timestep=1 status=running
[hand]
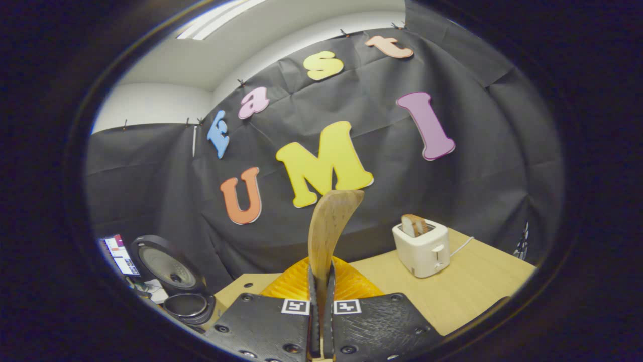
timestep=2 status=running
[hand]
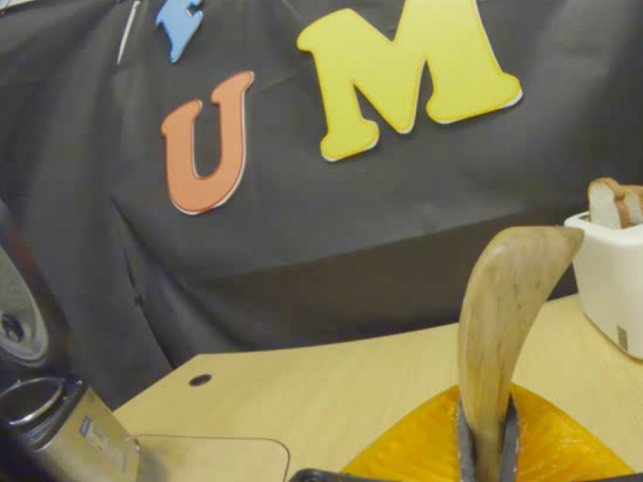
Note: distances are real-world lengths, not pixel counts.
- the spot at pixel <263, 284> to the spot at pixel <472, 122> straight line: 53.2 cm
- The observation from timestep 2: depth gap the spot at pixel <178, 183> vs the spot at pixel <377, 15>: 31.9 cm
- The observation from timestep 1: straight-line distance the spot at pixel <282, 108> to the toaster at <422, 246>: 81.6 cm
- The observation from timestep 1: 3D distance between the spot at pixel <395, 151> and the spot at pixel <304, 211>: 44.4 cm
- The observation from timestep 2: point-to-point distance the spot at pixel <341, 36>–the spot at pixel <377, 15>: 7.7 cm
